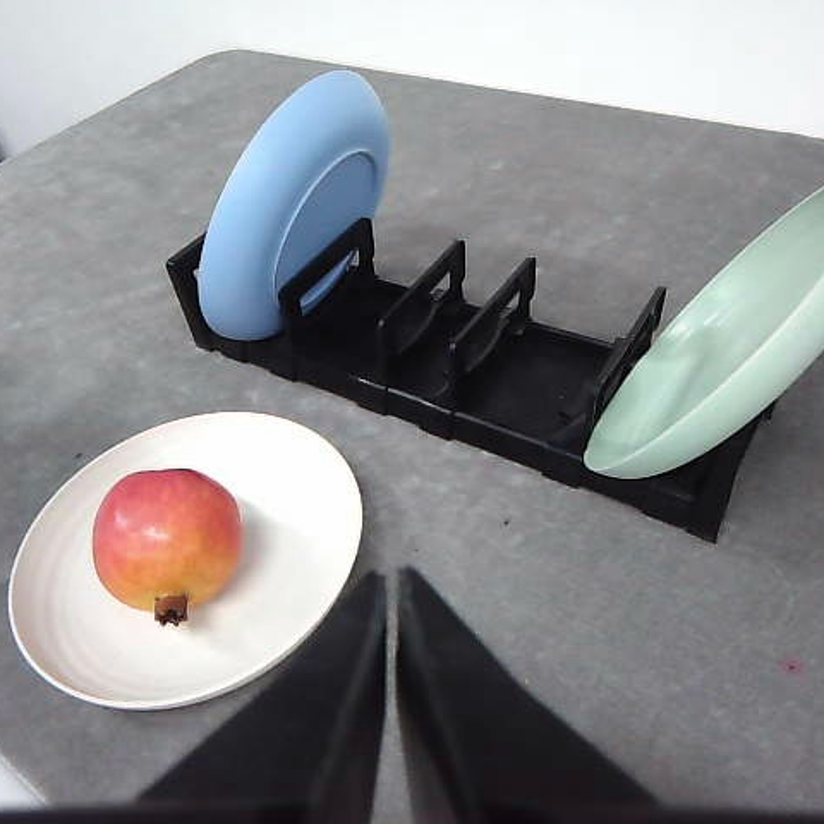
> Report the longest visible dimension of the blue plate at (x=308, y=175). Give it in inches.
Approx. 7.1 inches
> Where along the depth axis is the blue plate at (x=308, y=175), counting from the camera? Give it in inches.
Approx. 18.6 inches
